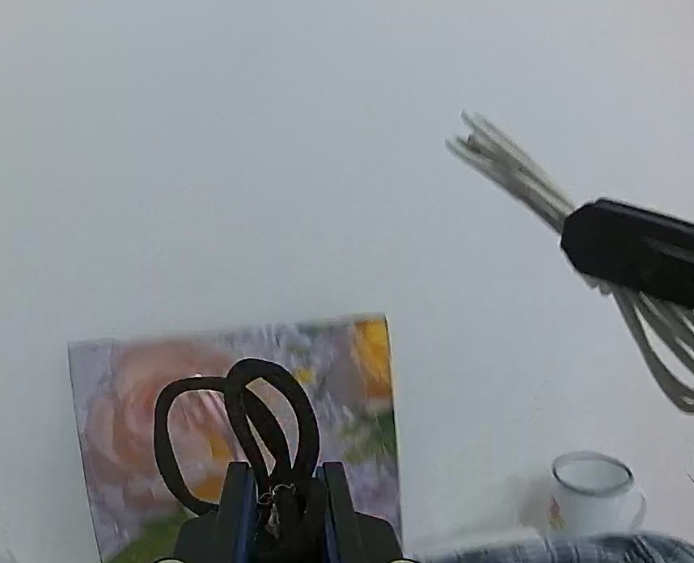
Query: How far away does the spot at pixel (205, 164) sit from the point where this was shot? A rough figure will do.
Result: 44cm.
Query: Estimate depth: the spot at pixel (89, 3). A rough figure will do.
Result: 39cm.
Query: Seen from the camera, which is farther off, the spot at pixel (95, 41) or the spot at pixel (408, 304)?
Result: The spot at pixel (408, 304).
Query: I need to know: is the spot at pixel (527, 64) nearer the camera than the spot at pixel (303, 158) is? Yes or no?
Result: No.
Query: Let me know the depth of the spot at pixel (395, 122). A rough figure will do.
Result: 50cm.
